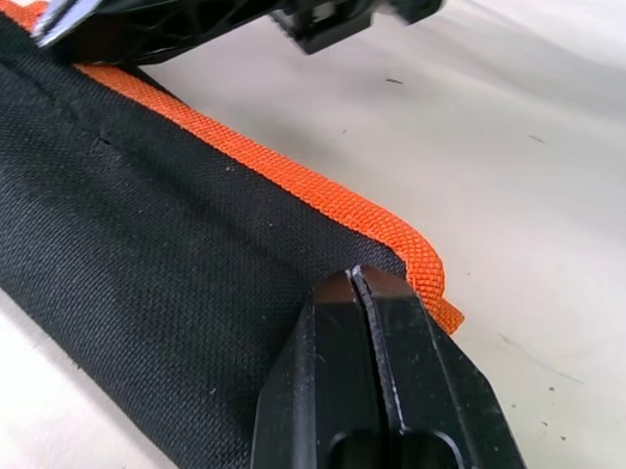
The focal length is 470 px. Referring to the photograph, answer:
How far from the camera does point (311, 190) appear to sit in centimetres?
11.7

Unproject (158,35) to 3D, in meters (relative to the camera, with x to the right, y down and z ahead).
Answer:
(-0.043, -0.055, 0.130)

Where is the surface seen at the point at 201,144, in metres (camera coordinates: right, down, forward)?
(-0.029, -0.023, 0.122)

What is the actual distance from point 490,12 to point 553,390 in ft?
0.664

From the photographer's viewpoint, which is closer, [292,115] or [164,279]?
[164,279]

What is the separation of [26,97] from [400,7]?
0.097 meters

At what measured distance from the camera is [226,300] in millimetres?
93

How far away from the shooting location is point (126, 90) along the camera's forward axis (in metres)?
0.128

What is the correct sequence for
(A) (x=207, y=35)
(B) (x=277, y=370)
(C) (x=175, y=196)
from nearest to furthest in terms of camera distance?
(B) (x=277, y=370)
(C) (x=175, y=196)
(A) (x=207, y=35)

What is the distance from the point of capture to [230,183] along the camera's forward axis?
116 millimetres

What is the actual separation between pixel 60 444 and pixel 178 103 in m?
0.087

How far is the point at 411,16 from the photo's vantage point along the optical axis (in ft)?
0.386

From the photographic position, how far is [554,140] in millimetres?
182

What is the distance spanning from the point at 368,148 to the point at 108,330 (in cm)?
9.8

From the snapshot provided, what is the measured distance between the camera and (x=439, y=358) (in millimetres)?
66

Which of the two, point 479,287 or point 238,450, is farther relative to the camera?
point 479,287

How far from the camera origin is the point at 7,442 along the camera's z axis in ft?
0.297

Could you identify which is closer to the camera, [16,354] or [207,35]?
[16,354]

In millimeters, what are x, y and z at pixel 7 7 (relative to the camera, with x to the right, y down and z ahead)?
(-90, -67, 137)

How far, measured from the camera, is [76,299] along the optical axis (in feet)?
0.299

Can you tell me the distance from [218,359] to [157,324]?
0.013 metres

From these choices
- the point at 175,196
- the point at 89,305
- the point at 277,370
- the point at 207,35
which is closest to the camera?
the point at 277,370

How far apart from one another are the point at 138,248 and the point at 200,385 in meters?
0.032
